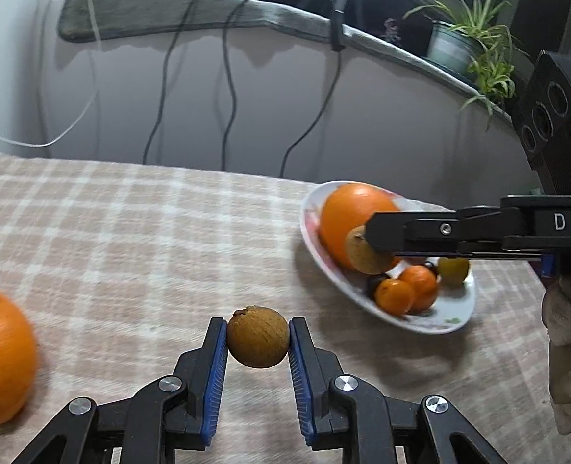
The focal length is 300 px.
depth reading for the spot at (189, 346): 161 millimeters.
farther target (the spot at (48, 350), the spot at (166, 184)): The spot at (166, 184).
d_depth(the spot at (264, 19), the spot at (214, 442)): 221 millimeters.
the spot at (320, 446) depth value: 64 millimeters.
